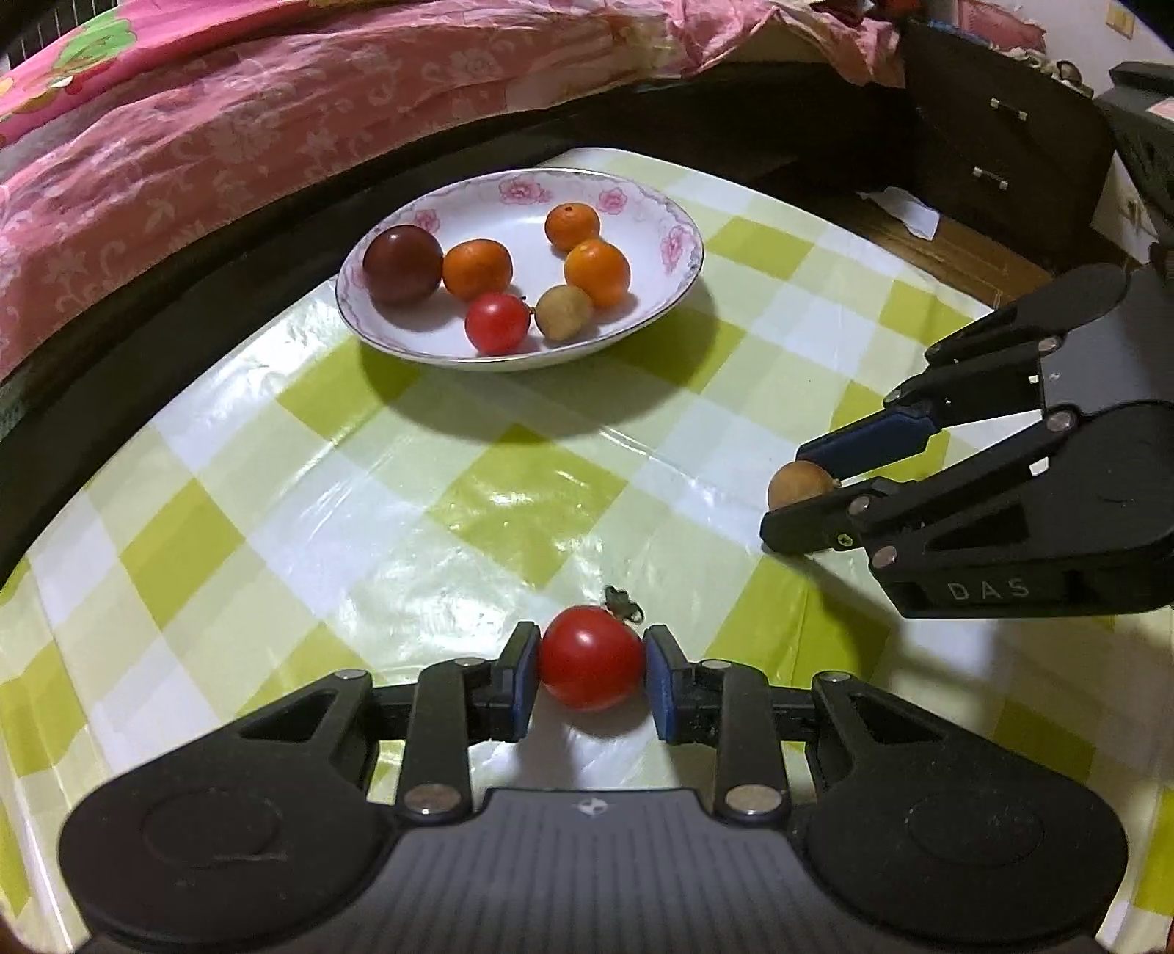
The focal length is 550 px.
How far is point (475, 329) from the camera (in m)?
0.223
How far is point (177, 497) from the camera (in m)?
0.206
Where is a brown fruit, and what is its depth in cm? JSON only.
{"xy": [401, 263], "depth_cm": 23.4}
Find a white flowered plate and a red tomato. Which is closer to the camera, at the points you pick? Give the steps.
White flowered plate: pixel (503, 207), depth ≈ 30.1 cm
Red tomato: pixel (588, 657), depth ≈ 13.7 cm
Depths: 13.7 < 30.1
Closer to the camera: red tomato
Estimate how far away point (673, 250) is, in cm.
25.8
